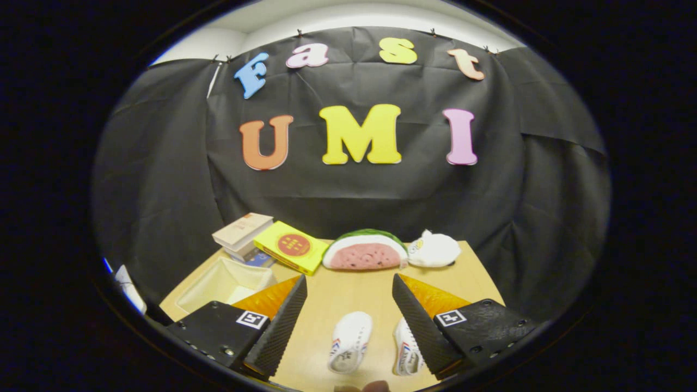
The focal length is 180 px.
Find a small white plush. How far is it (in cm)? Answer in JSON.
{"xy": [434, 249], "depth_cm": 50.9}
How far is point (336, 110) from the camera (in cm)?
70.1
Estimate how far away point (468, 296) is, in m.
0.36
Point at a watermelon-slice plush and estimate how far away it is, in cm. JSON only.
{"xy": [366, 249], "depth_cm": 53.8}
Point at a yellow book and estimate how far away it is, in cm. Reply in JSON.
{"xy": [291, 246], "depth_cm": 58.5}
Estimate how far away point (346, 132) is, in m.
0.73
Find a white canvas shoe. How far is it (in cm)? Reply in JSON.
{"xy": [352, 330], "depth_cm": 28.8}
